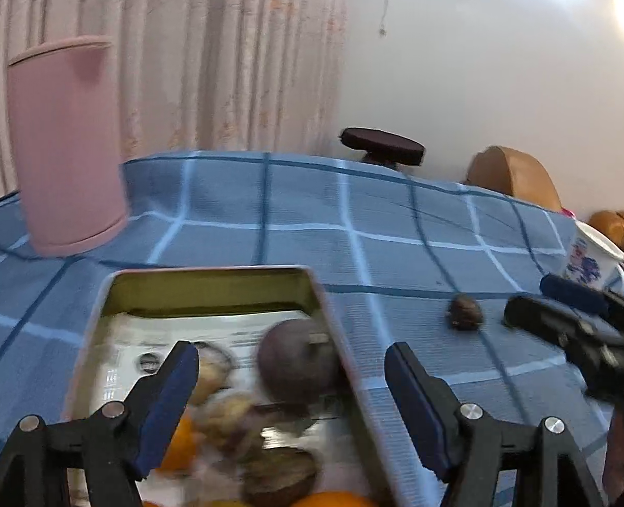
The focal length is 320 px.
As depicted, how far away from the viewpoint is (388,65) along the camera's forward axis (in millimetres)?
2174

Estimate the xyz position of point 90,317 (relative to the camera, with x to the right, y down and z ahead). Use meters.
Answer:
(-0.176, 0.050, 0.202)

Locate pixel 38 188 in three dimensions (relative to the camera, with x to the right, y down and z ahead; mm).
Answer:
(-273, -70, 224)

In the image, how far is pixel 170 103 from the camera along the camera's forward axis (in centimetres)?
102.5

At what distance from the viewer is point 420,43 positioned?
1.986 metres

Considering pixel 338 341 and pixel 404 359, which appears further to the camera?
pixel 338 341

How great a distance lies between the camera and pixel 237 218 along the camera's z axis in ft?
1.220

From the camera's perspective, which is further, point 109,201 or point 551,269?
point 551,269

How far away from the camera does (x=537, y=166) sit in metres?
1.256

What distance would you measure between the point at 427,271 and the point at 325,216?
0.140 m

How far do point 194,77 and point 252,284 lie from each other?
3.971 feet

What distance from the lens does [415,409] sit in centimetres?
8.0

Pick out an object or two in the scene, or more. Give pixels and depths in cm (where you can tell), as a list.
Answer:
- tin (317, 290): 21.2 cm
- cup (588, 255)
- small fruit (465, 312): 25.2 cm
- kettle (69, 145): 22.4 cm
- table (389, 237): 38.2 cm
- round fruit (294, 364): 15.7 cm

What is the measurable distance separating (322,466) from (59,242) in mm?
325

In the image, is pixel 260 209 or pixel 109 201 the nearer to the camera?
pixel 109 201

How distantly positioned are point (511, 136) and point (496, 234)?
2.252 m

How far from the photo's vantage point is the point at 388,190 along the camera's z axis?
42.7 cm

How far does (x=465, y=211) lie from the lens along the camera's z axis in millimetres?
438
